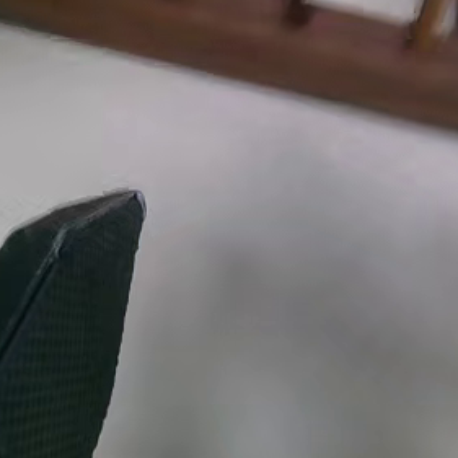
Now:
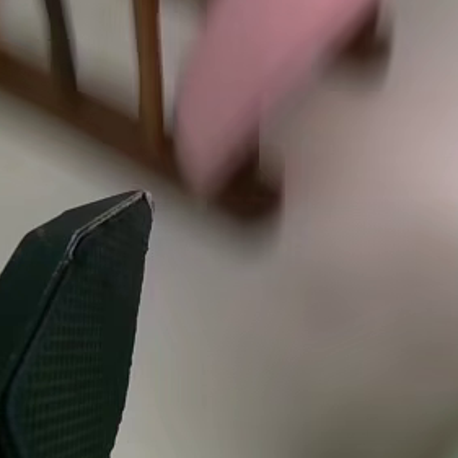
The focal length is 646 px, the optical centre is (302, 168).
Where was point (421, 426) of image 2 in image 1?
out of view
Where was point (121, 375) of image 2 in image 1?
on the gripper
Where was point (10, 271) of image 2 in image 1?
on the gripper
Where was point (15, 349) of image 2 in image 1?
on the gripper
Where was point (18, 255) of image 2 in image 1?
on the gripper
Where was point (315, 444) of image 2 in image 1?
out of view
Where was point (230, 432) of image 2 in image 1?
out of view
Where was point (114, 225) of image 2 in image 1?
on the gripper
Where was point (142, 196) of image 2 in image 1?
on the gripper
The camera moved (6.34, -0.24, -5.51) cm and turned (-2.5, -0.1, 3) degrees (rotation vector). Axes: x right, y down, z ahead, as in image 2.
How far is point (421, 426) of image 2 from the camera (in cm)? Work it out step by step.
In image 1: out of view, so can't triangulate
Depth: about 19.2 cm
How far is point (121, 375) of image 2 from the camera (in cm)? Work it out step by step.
In image 1: it moves with the camera, so can't triangulate
Depth: about 8.8 cm
